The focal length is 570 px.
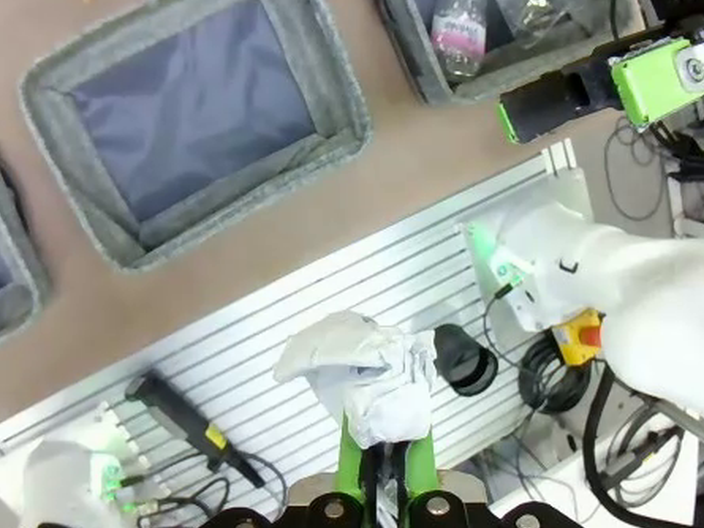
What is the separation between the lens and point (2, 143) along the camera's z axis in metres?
0.502

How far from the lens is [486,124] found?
0.664 metres

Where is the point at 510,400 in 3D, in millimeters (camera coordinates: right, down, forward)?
(284, 243, 983)

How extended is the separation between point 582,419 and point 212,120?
0.847 metres

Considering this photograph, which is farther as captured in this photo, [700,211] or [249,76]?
[700,211]

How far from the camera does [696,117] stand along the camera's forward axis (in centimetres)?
172.1

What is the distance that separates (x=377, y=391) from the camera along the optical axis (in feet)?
0.414

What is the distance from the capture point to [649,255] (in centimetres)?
63.1

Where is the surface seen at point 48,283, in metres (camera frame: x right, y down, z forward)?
(-0.309, 0.017, 0.528)

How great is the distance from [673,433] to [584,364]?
266 mm

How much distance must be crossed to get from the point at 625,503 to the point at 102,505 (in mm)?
985

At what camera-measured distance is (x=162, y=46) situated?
52.3cm

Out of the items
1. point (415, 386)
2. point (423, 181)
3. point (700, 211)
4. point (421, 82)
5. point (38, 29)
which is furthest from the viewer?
point (700, 211)

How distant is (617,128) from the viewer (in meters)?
1.785

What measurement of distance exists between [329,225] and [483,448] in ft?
1.917

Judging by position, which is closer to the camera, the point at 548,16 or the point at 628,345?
the point at 628,345

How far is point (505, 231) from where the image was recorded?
85.2 centimetres

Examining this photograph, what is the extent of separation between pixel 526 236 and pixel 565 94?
57.9 centimetres

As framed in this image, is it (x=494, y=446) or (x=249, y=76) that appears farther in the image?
(x=494, y=446)

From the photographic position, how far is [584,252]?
71.0cm

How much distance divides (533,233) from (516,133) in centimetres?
58.5

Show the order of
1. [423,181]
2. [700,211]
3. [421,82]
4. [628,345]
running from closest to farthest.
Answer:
1. [628,345]
2. [421,82]
3. [423,181]
4. [700,211]

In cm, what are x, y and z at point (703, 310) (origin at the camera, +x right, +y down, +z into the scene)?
(36.7, 4.5, 52.2)
